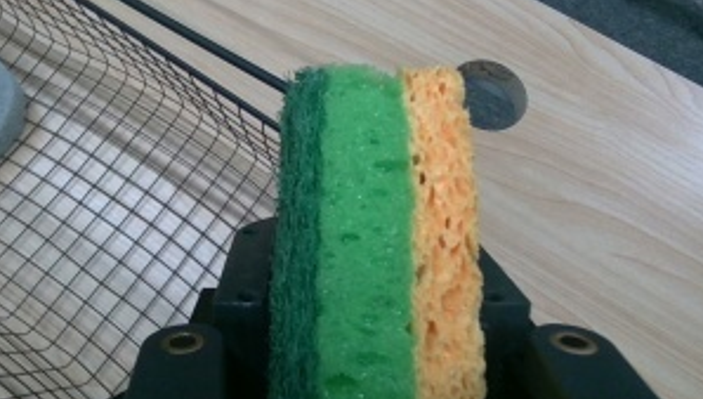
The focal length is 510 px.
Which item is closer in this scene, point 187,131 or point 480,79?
point 187,131

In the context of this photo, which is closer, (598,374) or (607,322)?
(598,374)

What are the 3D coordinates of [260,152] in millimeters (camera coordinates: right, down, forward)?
(-51, -26, 287)

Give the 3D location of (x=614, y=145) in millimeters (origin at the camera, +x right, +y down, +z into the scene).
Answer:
(155, -32, 321)

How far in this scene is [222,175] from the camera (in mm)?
280

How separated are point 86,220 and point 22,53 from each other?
0.116 meters

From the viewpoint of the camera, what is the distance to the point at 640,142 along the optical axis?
1.062 ft

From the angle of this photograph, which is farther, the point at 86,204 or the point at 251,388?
the point at 86,204

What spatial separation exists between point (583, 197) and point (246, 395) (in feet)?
0.901

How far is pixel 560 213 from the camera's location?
0.299 metres

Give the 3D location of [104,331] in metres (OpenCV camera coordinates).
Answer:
(-0.122, 0.066, 0.242)

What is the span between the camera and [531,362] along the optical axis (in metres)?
0.072

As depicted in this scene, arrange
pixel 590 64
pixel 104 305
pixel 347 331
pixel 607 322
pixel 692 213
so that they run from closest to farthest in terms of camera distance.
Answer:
1. pixel 347 331
2. pixel 104 305
3. pixel 607 322
4. pixel 692 213
5. pixel 590 64

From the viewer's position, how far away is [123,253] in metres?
0.257

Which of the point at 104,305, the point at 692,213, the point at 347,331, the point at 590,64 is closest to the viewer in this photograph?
the point at 347,331

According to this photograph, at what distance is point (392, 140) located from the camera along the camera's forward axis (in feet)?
0.236

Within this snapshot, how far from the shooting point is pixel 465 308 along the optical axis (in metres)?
0.067

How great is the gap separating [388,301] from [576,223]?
26.3cm

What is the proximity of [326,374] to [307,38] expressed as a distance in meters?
0.288

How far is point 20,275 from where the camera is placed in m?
0.246

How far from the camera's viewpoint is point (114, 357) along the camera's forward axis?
0.780ft

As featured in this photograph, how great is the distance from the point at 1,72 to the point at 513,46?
0.991ft
